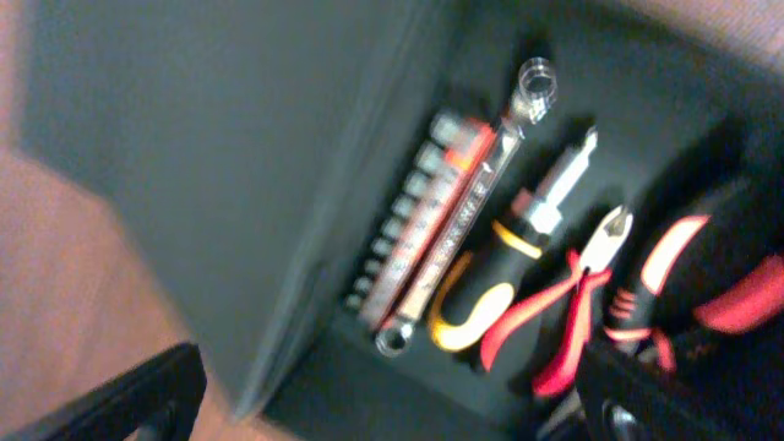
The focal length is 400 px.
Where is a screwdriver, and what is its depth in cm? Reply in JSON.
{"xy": [474, 295], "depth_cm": 19.1}
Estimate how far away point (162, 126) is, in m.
0.237
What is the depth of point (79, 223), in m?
0.277
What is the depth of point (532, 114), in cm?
18.2
